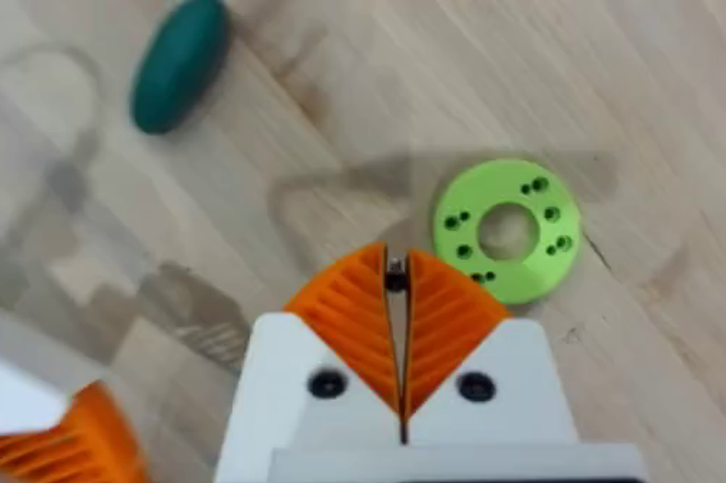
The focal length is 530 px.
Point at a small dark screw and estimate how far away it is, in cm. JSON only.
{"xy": [475, 384], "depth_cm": 12.1}
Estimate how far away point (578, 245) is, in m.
0.324
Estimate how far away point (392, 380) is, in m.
0.127
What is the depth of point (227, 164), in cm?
33.4
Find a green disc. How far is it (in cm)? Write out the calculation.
Position in the image: (504, 181)
Edge pixels: (451, 183), (570, 269)
Span in pixels = √((570 − 451)² + (269 − 183)²) = 147 px
Physical span ≈ 9.1 cm
Distance = focal length × physical span / span in pixels = 530 × 9.1 / 147 = 32.8 cm
